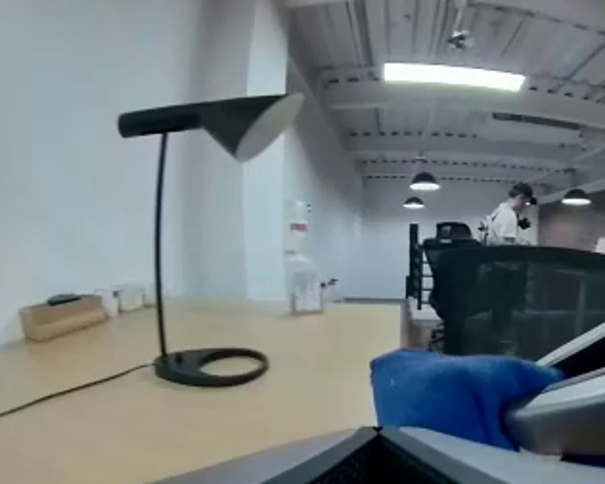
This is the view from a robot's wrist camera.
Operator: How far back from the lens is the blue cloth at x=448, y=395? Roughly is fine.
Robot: 0.1 m.
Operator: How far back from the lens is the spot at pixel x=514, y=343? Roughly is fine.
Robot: 0.5 m.
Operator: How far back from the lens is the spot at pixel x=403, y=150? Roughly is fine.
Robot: 4.6 m.
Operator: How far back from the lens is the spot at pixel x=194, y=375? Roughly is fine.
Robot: 0.4 m.
